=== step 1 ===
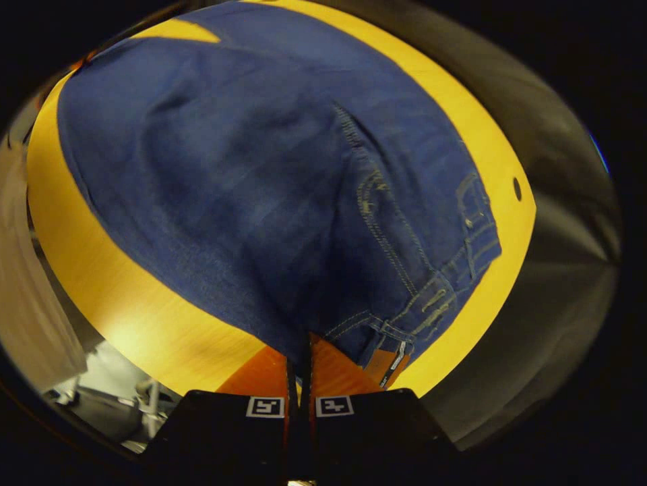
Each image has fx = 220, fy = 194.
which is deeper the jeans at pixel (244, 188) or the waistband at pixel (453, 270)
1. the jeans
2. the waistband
2. the waistband

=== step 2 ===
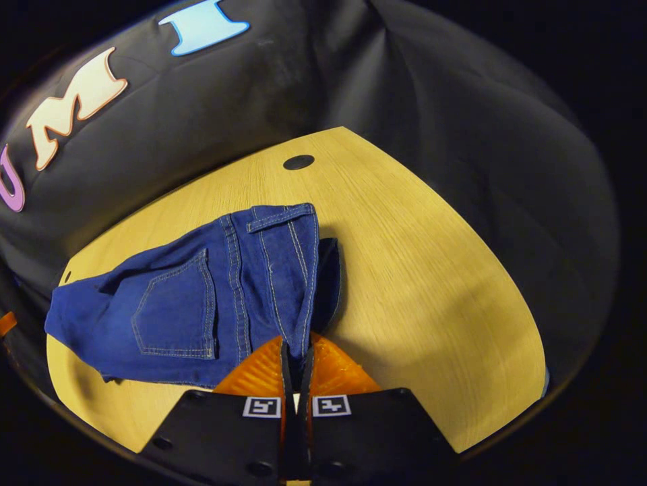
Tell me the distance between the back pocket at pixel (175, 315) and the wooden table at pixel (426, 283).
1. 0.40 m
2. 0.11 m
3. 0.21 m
3. 0.21 m

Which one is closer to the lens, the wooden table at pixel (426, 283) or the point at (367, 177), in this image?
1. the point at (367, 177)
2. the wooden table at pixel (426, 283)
2. the wooden table at pixel (426, 283)

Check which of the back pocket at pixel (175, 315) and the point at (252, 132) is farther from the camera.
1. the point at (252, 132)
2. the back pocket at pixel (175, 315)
1. the point at (252, 132)

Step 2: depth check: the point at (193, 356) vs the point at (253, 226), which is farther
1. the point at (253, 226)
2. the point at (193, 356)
1. the point at (253, 226)

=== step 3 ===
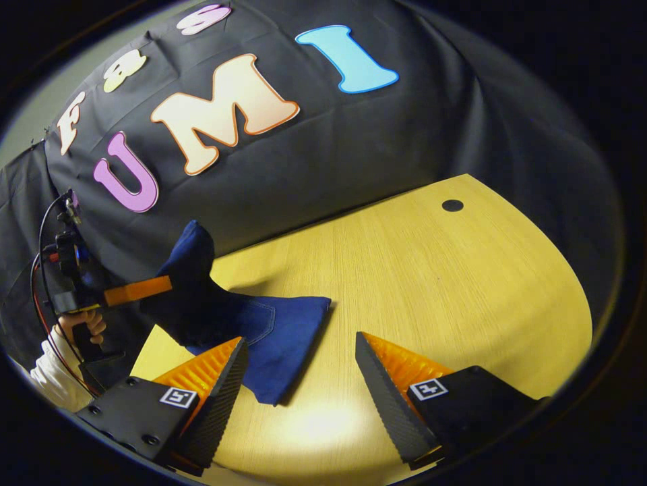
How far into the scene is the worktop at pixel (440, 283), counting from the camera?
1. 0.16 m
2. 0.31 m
2. 0.31 m

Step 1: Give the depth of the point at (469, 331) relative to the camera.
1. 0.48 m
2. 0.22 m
2. 0.22 m

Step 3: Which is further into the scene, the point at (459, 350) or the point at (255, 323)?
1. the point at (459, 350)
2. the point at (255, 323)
2. the point at (255, 323)

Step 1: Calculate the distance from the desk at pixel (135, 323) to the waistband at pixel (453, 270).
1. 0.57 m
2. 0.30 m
2. 0.30 m

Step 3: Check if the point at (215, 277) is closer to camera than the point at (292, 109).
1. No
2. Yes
1. No

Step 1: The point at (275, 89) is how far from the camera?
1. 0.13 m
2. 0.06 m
1. 0.13 m

